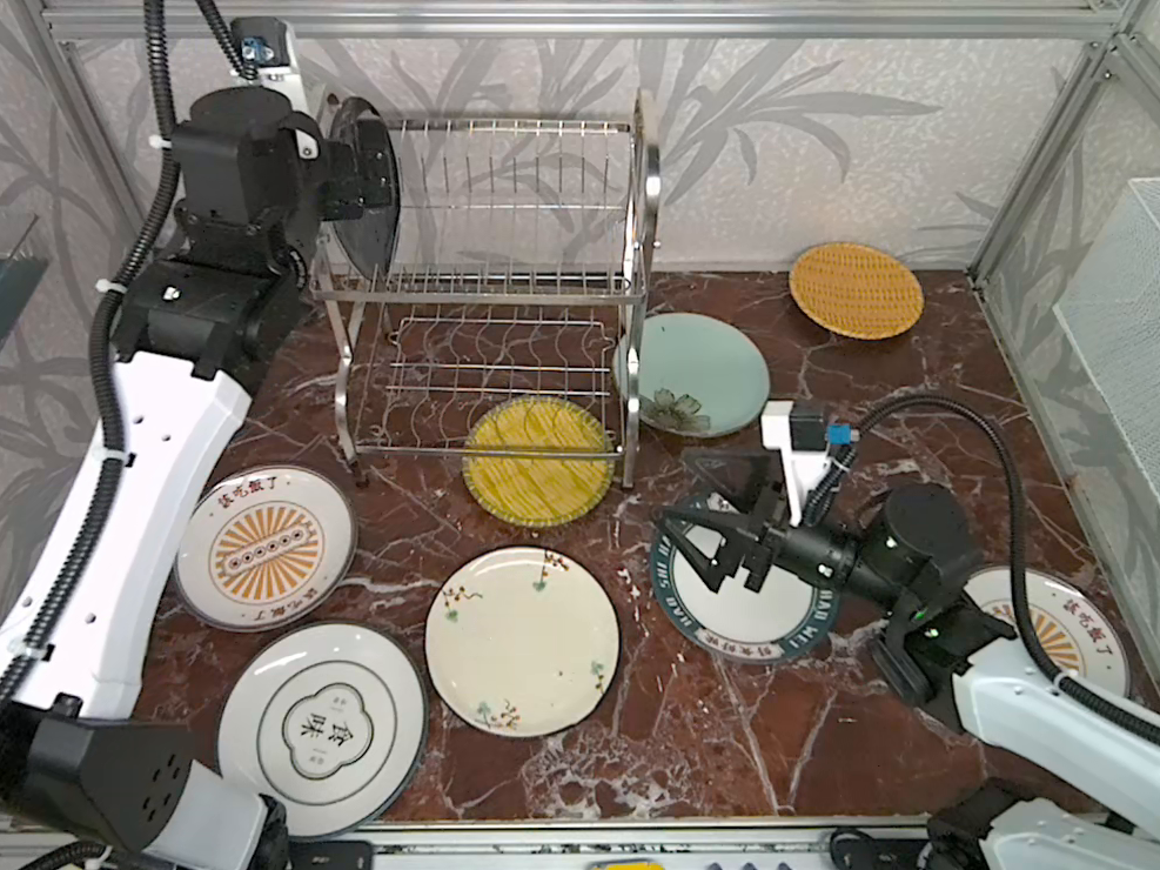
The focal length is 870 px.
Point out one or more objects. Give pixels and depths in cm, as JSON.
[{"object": "orange woven plate", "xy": [844, 287], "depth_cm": 123.1}]
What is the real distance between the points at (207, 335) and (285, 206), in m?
0.096
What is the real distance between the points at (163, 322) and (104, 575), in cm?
13.7
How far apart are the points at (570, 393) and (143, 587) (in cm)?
65.4
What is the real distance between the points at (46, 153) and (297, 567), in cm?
57.4
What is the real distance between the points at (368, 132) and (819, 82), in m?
0.667
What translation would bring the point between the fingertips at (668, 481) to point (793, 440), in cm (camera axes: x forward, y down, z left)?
-7.4, -4.3, -8.5
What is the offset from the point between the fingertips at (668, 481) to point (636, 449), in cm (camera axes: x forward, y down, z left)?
22.4, -0.1, 0.1
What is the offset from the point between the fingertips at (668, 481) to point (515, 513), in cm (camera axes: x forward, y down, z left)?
24.4, 7.3, 13.6
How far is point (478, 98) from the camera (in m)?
1.077
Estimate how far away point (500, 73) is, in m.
1.054
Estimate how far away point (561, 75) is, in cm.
105.5
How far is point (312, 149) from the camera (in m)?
0.610
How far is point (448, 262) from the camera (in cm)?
129.5
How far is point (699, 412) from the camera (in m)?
1.086
